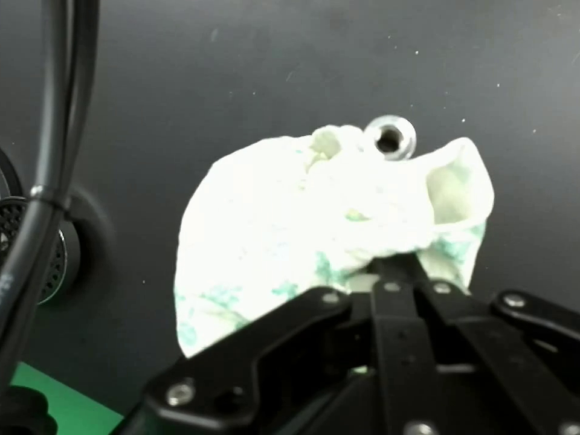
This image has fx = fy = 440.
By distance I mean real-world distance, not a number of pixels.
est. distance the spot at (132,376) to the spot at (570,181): 38.2 cm
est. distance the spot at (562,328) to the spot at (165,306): 32.8 cm
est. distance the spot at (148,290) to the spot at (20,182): 15.1 cm
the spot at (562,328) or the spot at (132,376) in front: the spot at (562,328)
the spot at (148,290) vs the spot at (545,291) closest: the spot at (545,291)
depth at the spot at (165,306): 38.1 cm
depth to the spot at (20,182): 40.4 cm
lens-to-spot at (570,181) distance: 28.7 cm
